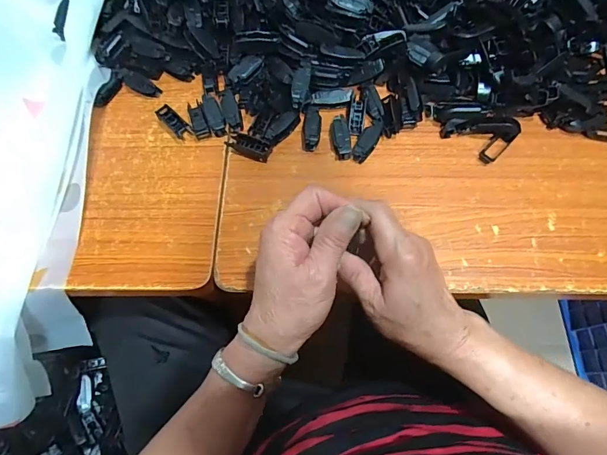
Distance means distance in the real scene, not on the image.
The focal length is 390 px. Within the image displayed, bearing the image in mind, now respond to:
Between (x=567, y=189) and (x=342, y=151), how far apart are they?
238 millimetres

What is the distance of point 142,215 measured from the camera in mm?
408

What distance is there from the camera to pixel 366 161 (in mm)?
416

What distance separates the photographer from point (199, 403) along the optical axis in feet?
0.891

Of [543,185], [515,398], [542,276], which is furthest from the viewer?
[543,185]

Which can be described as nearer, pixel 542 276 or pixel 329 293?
pixel 329 293

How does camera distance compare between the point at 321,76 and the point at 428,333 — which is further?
the point at 321,76

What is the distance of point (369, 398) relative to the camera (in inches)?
14.59

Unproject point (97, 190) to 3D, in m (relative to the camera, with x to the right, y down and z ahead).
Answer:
(-0.215, -0.038, 0.421)

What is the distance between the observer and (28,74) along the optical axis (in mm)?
453

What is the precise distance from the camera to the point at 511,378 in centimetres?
26.6

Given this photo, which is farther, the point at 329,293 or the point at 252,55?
the point at 252,55

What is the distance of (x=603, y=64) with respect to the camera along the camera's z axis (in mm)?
434

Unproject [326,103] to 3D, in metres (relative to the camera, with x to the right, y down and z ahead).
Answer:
(0.026, -0.136, 0.425)

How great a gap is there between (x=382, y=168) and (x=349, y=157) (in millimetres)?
38

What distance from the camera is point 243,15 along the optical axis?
1.397ft

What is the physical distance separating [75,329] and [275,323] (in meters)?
0.315

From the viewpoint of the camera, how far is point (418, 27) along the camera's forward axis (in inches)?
17.10

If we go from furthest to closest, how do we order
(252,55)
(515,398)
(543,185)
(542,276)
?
(252,55) > (543,185) > (542,276) > (515,398)

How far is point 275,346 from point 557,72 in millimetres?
413

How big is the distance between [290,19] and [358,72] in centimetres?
9.7

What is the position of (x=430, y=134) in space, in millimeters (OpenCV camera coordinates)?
(142, -104, 422)

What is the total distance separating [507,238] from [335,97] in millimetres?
234
